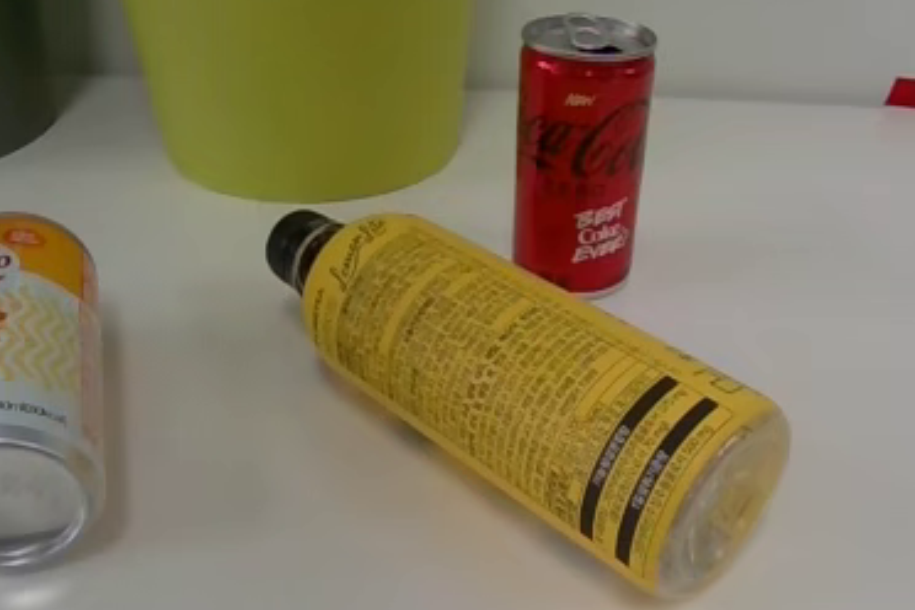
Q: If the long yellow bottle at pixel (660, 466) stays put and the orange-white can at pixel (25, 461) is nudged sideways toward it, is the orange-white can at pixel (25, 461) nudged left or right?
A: right
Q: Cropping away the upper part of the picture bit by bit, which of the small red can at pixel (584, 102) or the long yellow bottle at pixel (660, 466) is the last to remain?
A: the long yellow bottle
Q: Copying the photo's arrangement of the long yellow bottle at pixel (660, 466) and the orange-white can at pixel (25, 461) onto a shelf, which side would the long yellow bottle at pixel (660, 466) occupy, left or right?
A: right
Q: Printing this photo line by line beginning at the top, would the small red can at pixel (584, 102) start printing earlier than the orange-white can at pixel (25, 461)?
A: yes
